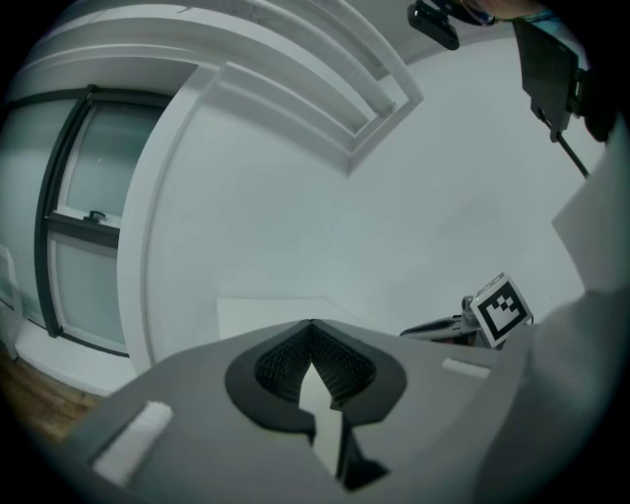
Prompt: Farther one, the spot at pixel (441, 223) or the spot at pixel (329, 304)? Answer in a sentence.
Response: When the spot at pixel (441, 223) and the spot at pixel (329, 304) are compared by camera distance, the farther is the spot at pixel (329, 304).

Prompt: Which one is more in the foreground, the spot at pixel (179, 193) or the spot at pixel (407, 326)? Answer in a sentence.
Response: For the spot at pixel (179, 193) versus the spot at pixel (407, 326), closer to the camera is the spot at pixel (179, 193).

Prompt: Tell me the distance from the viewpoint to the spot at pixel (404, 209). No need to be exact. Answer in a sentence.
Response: In this image, the depth of the spot at pixel (404, 209) is roughly 0.61 m.

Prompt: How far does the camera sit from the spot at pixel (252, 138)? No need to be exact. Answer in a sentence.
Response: The camera depth at the spot at pixel (252, 138) is 0.55 m.

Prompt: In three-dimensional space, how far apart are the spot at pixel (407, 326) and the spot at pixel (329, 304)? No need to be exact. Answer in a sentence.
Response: Measured point to point, the spot at pixel (407, 326) and the spot at pixel (329, 304) are 0.42 m apart.

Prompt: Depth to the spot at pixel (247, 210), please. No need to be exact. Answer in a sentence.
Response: The spot at pixel (247, 210) is at a depth of 0.60 m.

